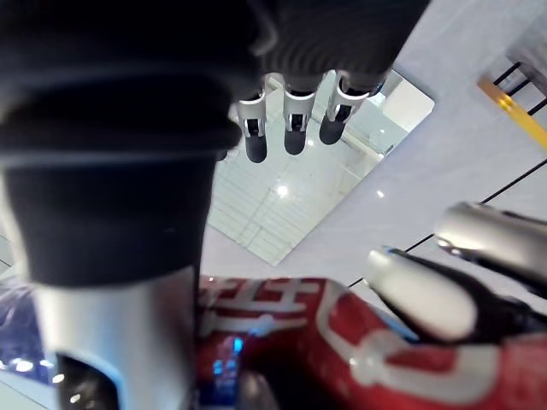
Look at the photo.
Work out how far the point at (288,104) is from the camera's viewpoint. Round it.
15 centimetres

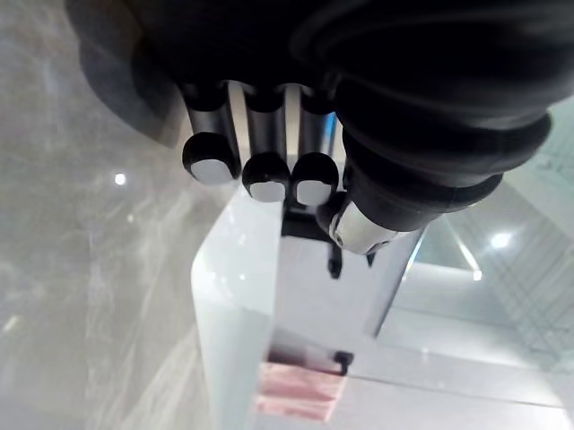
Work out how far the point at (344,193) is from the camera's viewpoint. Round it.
11 centimetres

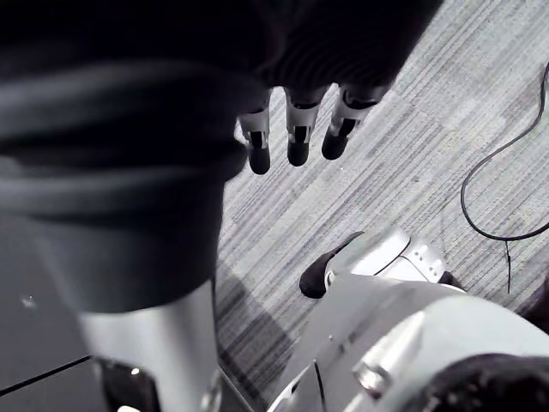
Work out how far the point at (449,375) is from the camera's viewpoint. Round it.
9 centimetres

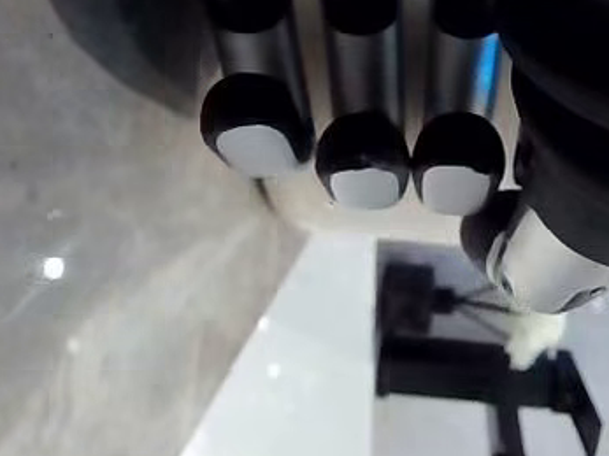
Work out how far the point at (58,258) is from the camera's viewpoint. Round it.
12 centimetres

